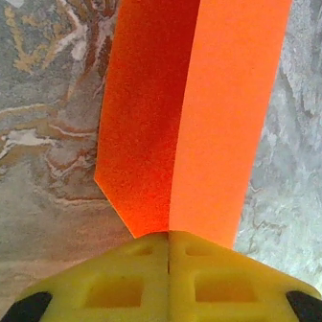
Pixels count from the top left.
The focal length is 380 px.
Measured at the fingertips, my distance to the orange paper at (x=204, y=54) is 6 cm.
